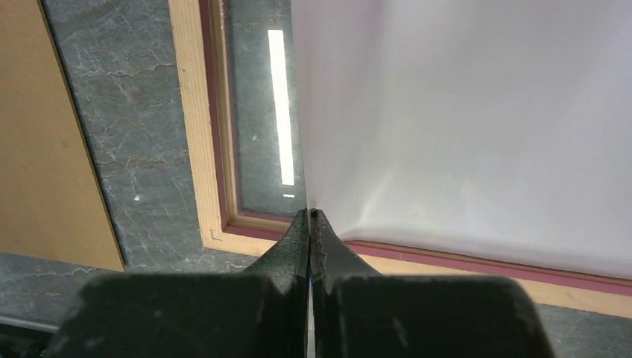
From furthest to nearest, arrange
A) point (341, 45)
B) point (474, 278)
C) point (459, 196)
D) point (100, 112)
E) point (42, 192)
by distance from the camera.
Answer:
point (42, 192) > point (100, 112) > point (459, 196) > point (341, 45) > point (474, 278)

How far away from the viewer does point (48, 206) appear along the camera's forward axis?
0.243 meters

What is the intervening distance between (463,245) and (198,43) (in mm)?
180

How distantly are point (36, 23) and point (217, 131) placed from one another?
0.393 feet

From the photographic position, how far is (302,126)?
17.9 centimetres

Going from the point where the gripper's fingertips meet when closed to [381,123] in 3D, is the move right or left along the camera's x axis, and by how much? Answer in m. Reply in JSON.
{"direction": "right", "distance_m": 0.038}

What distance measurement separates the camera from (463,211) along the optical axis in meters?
0.183

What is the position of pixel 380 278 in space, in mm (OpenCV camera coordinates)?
(7, 10, 33)

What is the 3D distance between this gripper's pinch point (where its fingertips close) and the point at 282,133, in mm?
59

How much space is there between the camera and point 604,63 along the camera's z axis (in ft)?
0.463

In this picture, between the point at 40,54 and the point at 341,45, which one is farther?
the point at 40,54

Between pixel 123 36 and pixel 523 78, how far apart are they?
208 millimetres

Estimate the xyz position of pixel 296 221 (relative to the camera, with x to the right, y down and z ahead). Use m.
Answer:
(-0.007, 0.016, 0.124)

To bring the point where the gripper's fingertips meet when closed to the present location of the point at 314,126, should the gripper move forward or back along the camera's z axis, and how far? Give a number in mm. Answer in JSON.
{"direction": "forward", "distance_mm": 28}

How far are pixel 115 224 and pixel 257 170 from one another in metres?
0.131

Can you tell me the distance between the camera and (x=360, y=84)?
0.542 ft

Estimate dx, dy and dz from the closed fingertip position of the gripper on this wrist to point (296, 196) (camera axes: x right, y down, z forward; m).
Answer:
(-0.010, -0.007, 0.052)

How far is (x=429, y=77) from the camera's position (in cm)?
15.8

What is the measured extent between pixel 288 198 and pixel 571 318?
7.75 inches

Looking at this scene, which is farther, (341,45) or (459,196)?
(459,196)

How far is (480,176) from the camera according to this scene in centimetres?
17.3

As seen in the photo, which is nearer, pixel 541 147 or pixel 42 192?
pixel 541 147

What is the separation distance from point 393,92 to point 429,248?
0.317 feet

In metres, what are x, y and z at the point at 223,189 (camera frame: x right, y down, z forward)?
(-0.055, 0.005, 0.193)

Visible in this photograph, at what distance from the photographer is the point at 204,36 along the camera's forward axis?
5.95 inches

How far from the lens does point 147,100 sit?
192 millimetres

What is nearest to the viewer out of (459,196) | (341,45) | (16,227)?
(341,45)
